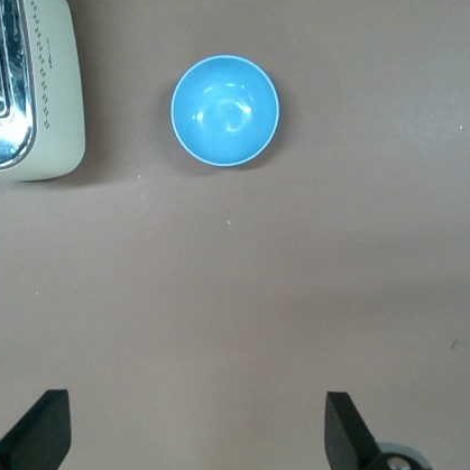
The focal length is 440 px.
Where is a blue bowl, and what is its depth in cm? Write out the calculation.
Location: (224, 103)
Endpoints: (224, 55), (224, 165)
Apparent size = 165 - 55 = 110 px
True size ≈ 13.6 cm
Distance = focal length * true size / apparent size = 440 * 13.6 / 110 = 54.4 cm
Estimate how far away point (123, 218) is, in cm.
61.1
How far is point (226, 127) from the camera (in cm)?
57.9
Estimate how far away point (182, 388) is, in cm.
64.2
